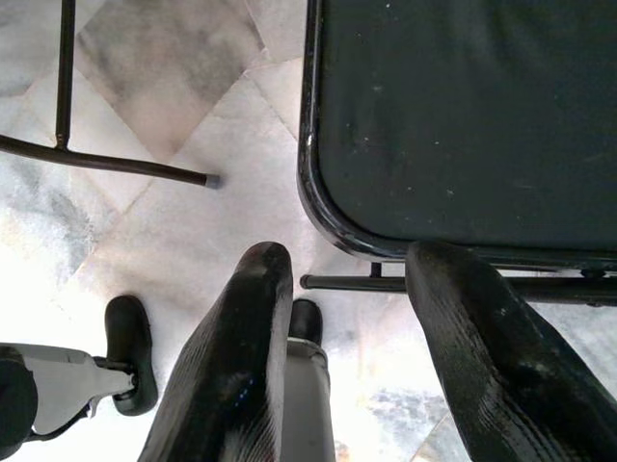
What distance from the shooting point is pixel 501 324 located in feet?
0.206

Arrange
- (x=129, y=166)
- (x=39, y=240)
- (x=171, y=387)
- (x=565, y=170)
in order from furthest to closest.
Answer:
(x=39, y=240)
(x=129, y=166)
(x=565, y=170)
(x=171, y=387)

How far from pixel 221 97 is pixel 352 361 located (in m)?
0.515

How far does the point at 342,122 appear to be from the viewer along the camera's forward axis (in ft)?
0.846

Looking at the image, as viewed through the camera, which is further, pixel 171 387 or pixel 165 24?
pixel 165 24

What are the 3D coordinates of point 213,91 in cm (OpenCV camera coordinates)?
(-17.4, -24.9, 71.0)

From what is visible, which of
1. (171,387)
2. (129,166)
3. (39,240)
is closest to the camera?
(171,387)

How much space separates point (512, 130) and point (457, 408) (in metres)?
0.223

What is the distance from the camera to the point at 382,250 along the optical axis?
0.809 ft

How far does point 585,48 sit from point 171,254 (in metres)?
0.612

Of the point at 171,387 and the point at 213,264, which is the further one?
the point at 213,264

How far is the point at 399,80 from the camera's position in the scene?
0.847 ft

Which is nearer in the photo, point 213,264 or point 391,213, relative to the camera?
point 391,213

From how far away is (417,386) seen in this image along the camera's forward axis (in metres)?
0.630

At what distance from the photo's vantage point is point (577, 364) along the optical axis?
59mm

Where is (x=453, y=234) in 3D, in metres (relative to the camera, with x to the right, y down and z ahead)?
(0.090, 0.004, 0.243)

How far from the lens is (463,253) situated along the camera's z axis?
0.085m

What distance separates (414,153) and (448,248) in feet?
0.568

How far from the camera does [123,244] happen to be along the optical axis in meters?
0.679

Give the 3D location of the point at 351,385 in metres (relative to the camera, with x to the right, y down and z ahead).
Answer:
(0.069, 0.256, 0.635)

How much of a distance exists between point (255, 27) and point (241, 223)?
37.1 cm

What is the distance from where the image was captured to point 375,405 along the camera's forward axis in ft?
2.066

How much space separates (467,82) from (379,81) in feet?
0.186
